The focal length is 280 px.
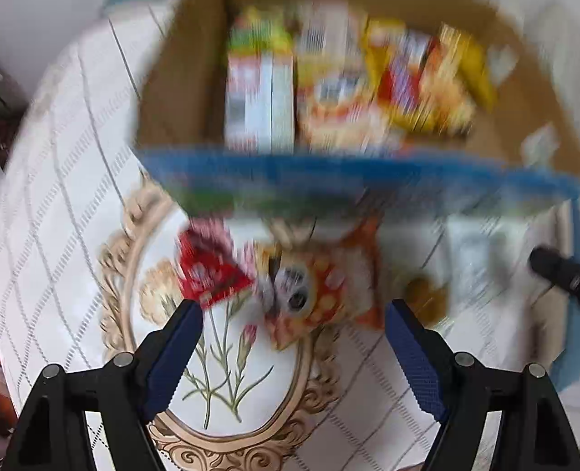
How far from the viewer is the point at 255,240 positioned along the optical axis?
18.2 cm

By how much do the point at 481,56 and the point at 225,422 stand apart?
42.1 centimetres

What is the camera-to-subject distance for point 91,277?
0.16 m

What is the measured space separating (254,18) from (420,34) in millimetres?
176

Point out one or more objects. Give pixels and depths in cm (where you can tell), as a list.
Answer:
- red packet (211,272): 17.7 cm
- orange-and-white packet (327,286): 17.9 cm
- cardboard box (181,68)
- white quilted tablecloth (63,172): 17.1 cm

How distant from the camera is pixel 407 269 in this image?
187 millimetres

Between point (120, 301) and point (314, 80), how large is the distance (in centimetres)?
22.0

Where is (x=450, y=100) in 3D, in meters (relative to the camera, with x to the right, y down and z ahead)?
(0.146, -0.121, 0.204)

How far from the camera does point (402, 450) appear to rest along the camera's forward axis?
167 millimetres

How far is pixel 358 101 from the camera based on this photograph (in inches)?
7.85

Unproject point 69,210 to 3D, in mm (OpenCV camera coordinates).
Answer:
(-169, -17, 167)

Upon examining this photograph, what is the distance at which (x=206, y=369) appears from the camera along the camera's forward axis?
167mm

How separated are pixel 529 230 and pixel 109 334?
366 millimetres

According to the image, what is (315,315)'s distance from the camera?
0.581 ft

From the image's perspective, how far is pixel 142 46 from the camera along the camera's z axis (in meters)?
0.20
